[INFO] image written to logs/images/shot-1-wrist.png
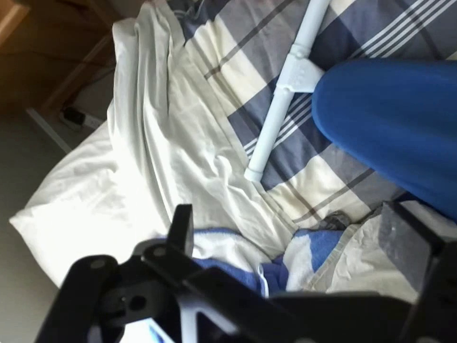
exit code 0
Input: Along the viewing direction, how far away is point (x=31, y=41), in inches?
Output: 31.1in
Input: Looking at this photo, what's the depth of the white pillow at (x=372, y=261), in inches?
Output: 19.4in
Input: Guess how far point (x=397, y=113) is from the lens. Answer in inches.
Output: 20.5in
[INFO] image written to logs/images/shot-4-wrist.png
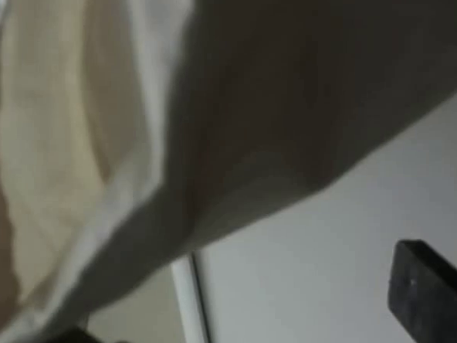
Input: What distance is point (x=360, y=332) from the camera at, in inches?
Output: 31.6in
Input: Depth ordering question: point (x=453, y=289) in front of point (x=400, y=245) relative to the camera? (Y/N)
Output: Y
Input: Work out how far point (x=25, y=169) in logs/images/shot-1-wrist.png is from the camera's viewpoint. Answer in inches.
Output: 42.4in
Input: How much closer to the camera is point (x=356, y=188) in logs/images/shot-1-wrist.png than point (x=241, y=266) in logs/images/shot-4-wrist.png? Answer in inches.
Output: 9.1in
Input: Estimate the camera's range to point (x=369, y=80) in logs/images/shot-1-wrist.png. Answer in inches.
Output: 20.4in
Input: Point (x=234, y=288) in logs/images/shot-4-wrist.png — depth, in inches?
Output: 32.6in
